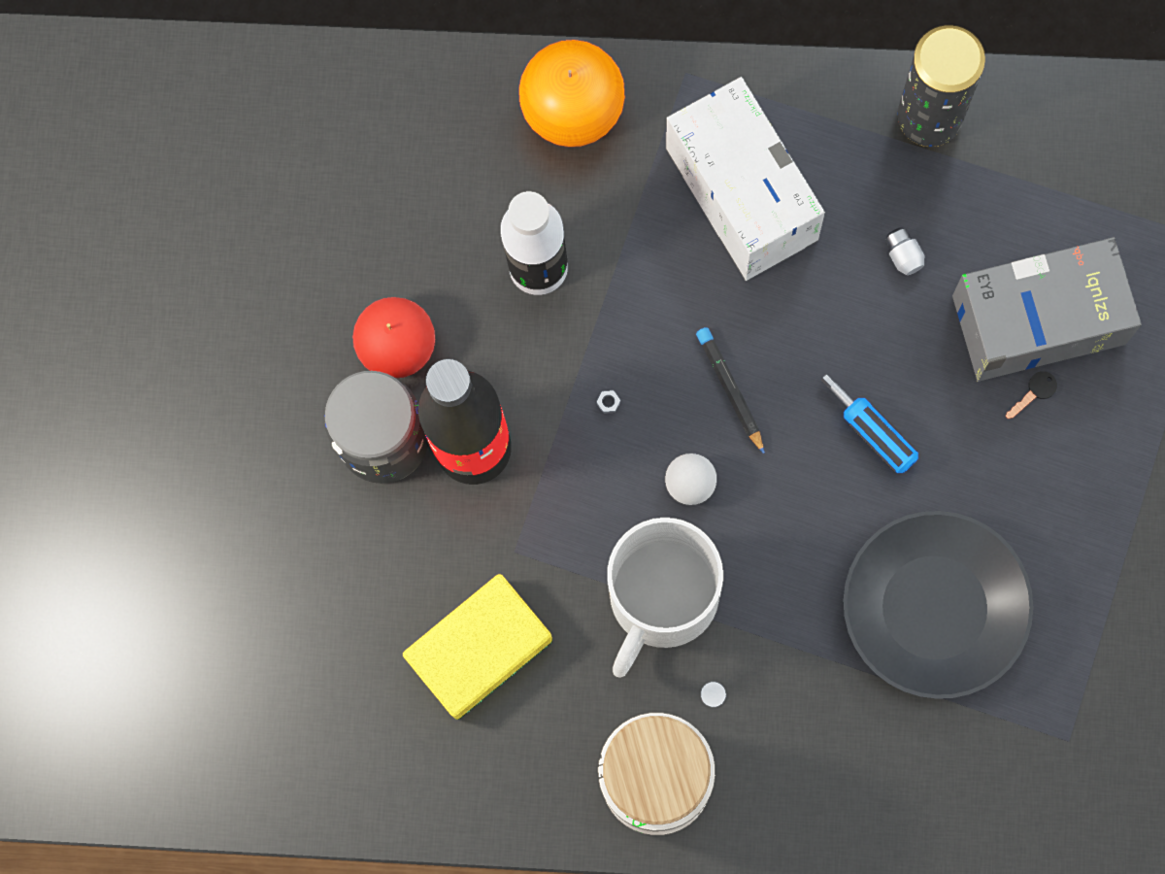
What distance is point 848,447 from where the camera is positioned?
1817 mm

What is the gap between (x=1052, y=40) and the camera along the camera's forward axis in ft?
7.81

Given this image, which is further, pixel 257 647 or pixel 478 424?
pixel 257 647

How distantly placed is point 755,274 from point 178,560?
0.51 metres

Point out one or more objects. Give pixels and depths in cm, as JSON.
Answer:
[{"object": "can", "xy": [940, 85], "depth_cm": 173.8}, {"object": "plate", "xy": [938, 604], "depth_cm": 178.6}]

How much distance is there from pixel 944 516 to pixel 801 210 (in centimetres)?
26.0

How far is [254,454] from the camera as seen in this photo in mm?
1831

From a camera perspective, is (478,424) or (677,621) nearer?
(478,424)

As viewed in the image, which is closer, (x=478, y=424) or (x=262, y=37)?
(x=478, y=424)

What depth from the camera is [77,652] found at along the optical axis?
1803mm

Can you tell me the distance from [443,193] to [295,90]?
0.15 meters

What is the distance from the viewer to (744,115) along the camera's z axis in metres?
1.79

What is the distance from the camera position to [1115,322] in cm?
176.6

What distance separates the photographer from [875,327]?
1836mm

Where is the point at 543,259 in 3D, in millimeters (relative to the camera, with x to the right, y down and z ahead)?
(-30, -135, 1759)

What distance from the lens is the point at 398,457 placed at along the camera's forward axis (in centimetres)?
175.0

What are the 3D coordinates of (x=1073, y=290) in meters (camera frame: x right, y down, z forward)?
(0.377, -0.112, 1.773)

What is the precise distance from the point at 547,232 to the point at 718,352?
0.19 meters
